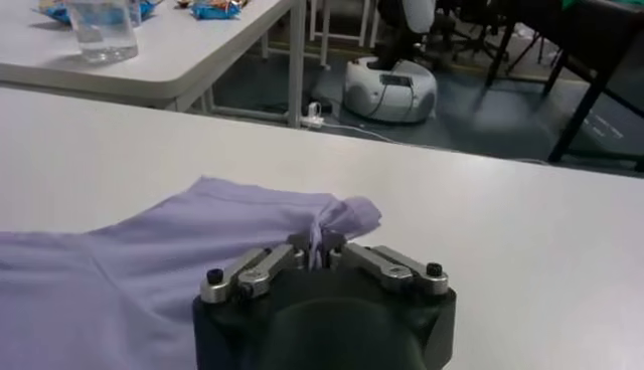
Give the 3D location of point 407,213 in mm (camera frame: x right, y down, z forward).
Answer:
(64, 20, 262)

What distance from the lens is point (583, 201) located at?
293 mm

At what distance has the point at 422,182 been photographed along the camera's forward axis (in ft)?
0.969

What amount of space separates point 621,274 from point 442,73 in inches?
116.39

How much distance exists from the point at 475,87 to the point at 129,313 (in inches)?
116.09

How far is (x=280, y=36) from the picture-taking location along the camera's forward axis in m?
3.286

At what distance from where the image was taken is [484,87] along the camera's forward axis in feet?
8.856

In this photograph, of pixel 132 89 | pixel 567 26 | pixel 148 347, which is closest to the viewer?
pixel 148 347

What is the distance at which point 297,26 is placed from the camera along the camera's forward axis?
137.1 cm

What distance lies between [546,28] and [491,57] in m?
1.348

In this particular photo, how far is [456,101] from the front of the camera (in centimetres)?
246.2

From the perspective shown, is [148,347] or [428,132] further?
[428,132]

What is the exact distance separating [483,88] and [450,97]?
0.394m

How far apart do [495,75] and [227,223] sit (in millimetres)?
3240

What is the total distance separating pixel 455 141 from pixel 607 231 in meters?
1.834

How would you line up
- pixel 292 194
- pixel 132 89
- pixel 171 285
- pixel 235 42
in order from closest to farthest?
pixel 171 285, pixel 292 194, pixel 132 89, pixel 235 42

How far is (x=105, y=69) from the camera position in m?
0.428

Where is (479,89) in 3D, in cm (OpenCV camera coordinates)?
(123.1, -79.0, 265.4)

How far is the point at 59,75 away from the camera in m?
0.420

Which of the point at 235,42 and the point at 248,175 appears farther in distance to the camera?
the point at 235,42

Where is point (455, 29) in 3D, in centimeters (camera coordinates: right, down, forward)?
(122.9, -150.6, 313.8)

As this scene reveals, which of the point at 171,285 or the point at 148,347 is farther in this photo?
the point at 171,285

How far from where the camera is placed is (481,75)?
292.6cm
